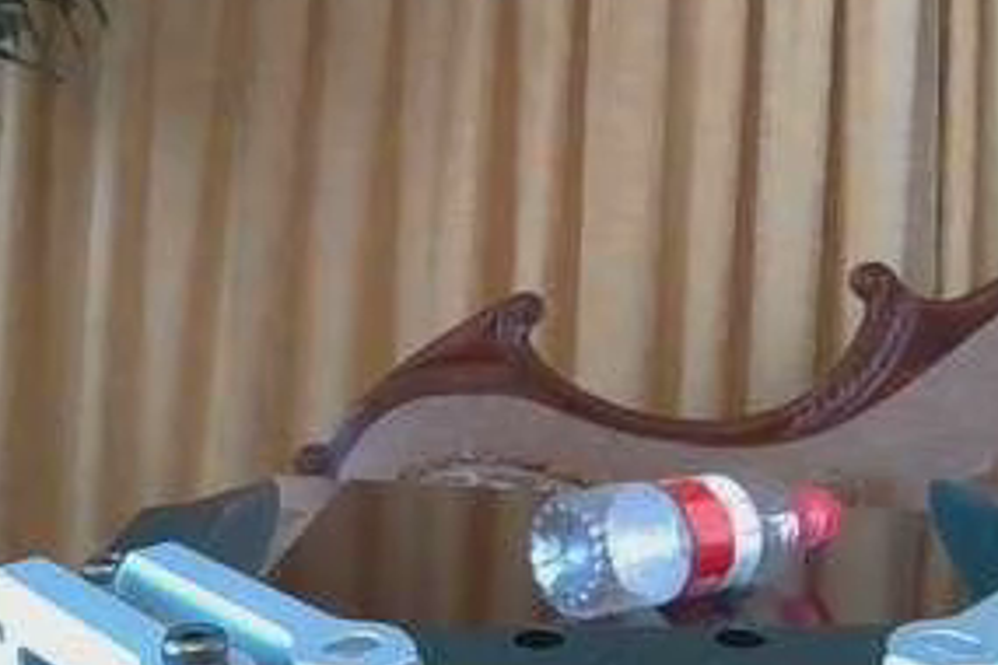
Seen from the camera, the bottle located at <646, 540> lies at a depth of 69cm.
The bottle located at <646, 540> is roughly 6cm across.
